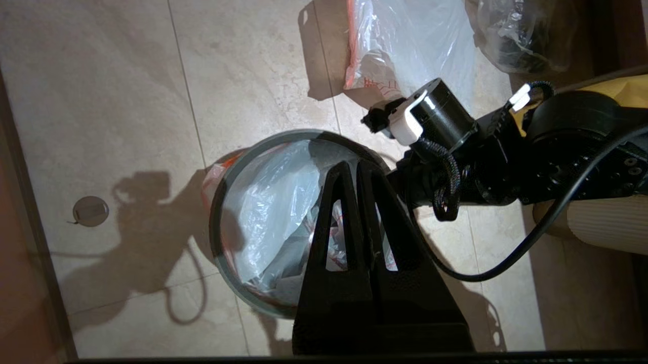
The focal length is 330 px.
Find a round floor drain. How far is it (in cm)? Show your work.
Pixel: (91, 208)
Edges: (90, 196), (90, 226)
Apparent span = 226 - 196 = 30 px
Actual span ≈ 5.9 cm
Depth = focal length × actual span / apparent span = 330 × 5.9 / 30 = 64.9 cm
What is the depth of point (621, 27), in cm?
84.1
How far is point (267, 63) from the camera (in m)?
0.733
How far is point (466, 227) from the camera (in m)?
0.868
